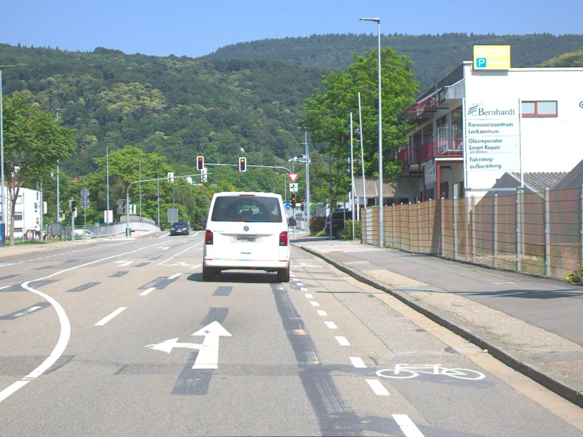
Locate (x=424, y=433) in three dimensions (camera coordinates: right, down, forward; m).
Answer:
(0.97, 1.56, 9.11)

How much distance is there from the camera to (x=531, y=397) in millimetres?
11129

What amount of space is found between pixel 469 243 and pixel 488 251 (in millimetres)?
2538

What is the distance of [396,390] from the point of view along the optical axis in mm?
11403

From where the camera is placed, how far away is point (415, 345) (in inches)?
611

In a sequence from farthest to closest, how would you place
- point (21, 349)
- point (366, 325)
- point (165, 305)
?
point (165, 305) → point (366, 325) → point (21, 349)

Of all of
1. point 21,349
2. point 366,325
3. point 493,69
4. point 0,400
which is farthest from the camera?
point 493,69

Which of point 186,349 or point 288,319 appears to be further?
point 288,319

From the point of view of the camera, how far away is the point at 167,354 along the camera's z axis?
1425 centimetres

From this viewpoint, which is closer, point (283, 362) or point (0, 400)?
point (0, 400)

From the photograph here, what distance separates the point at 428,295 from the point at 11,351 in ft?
33.7

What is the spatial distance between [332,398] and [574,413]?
6.67ft

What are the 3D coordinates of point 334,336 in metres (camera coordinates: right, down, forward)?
(0.56, 1.54, 16.38)

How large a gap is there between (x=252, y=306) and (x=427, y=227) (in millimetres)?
20264

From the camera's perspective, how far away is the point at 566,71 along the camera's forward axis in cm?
6403

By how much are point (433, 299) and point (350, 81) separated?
170 ft

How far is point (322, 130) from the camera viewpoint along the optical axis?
7379 cm

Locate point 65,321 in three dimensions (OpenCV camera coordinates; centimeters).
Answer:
(-329, 149, 1820)

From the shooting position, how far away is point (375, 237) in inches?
2340

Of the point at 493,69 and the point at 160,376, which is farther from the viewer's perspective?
the point at 493,69

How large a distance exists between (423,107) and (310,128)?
22.1 feet

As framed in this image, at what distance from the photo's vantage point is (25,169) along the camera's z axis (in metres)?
70.8

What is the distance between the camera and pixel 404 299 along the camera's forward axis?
2229 centimetres
